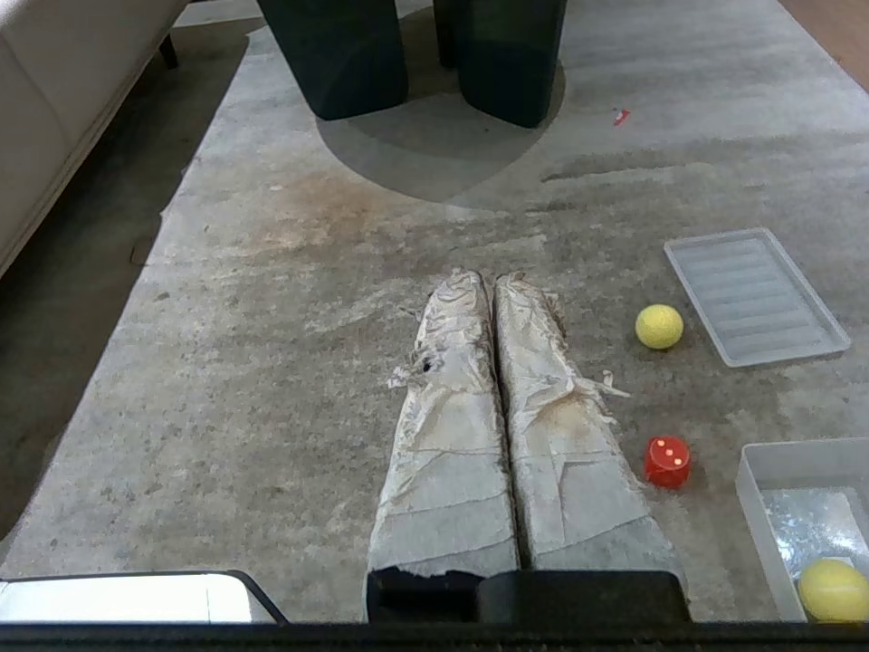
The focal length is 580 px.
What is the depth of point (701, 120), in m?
1.232
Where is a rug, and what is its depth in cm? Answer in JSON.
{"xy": [328, 299], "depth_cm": 101.8}
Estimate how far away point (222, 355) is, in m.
0.965
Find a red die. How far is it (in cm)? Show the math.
Position in the image: (668, 462)
Edges: (664, 487), (671, 435)
Span in pixels = sqrt((671 - 664)**2 + (487 - 435)**2) = 52 px
Real span ~ 6.4 cm
Depth = focal length * real span / span in pixels = 580 * 6.4 / 52 = 71.4 cm
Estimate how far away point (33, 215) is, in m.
1.032
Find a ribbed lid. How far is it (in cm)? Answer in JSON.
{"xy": [752, 293], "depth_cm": 91.0}
